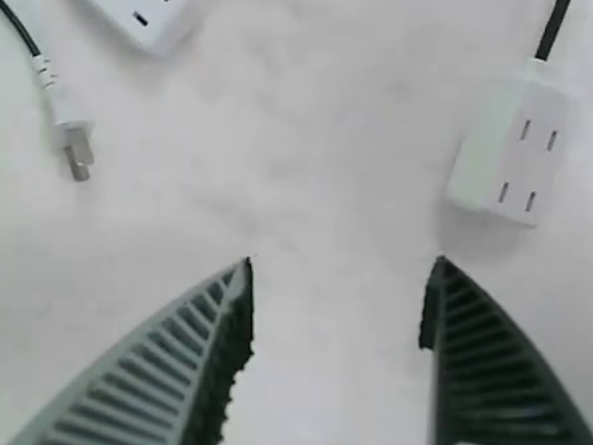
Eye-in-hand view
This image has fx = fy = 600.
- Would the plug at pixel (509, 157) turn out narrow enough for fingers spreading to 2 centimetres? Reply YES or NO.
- NO
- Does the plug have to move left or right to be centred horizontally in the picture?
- left
